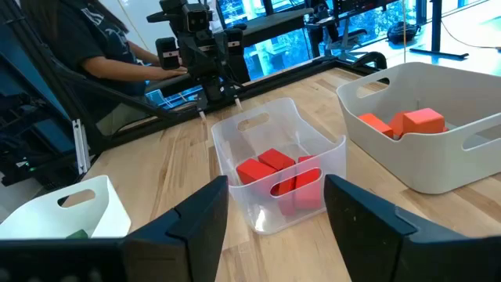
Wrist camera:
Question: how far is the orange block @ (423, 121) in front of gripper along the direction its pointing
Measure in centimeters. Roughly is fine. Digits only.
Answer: 18

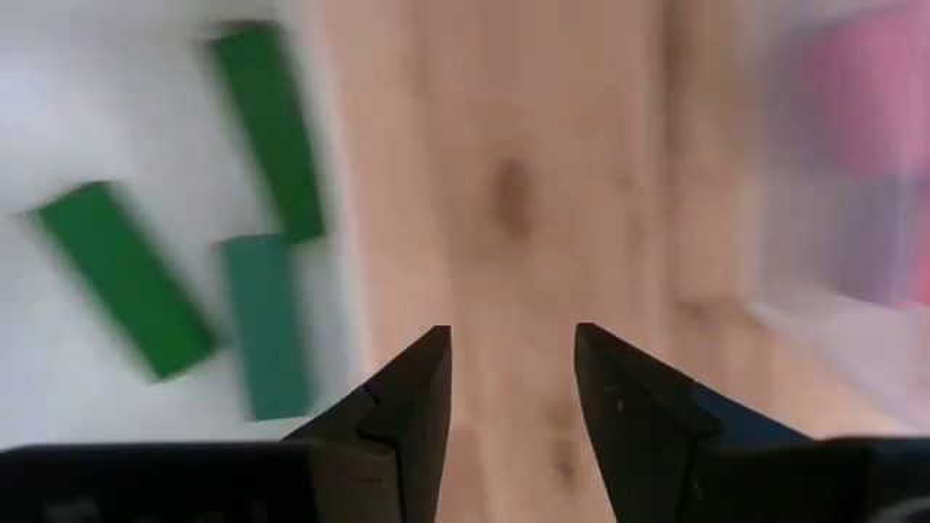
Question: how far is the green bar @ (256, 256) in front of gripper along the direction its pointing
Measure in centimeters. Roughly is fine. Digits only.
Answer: 8

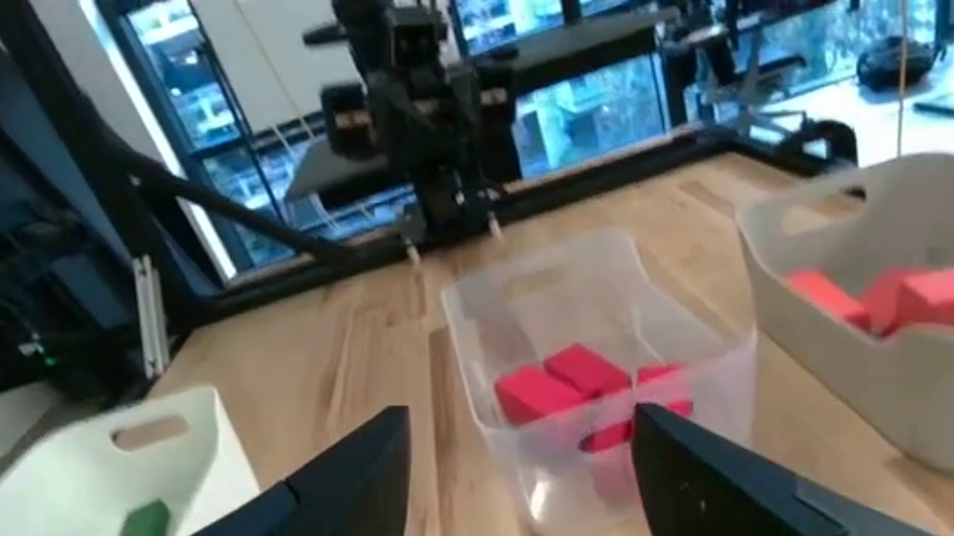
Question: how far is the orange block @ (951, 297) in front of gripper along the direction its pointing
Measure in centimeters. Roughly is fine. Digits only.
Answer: 17

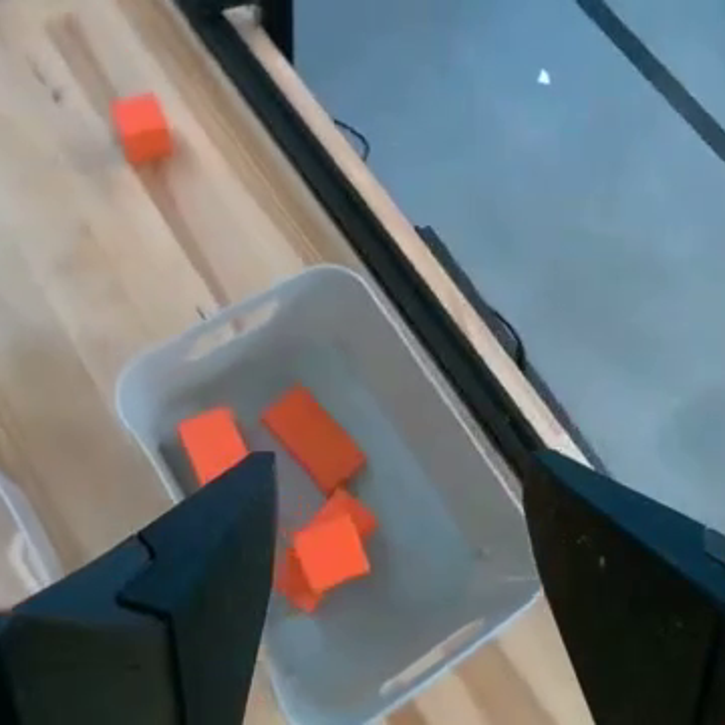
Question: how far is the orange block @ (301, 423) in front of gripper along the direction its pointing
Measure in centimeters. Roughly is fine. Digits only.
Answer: 24

